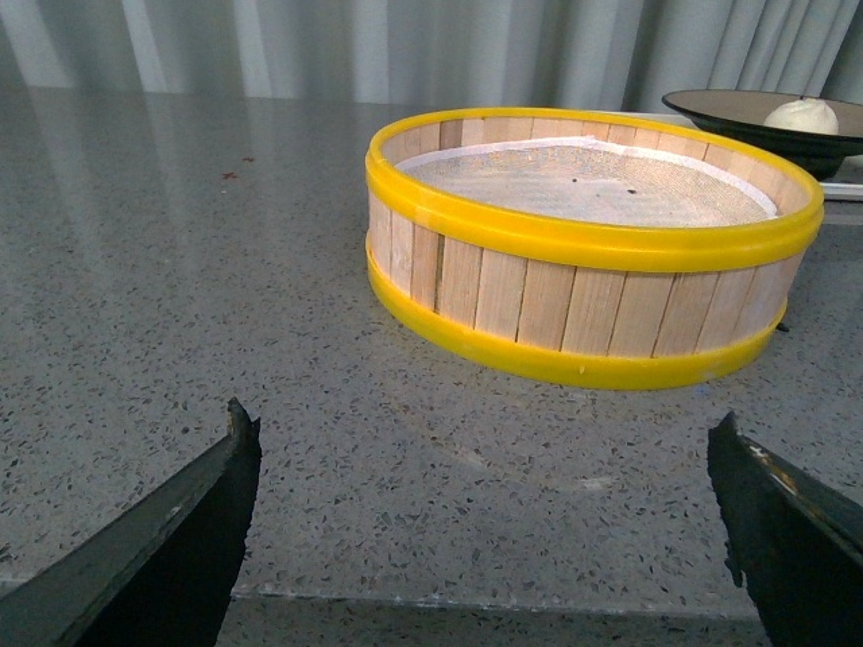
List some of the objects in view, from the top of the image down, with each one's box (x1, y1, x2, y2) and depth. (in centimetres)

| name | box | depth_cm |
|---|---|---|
| white round bun | [763, 98, 839, 135] | 39.5 |
| round wooden yellow-rimmed container | [365, 108, 824, 390] | 19.8 |

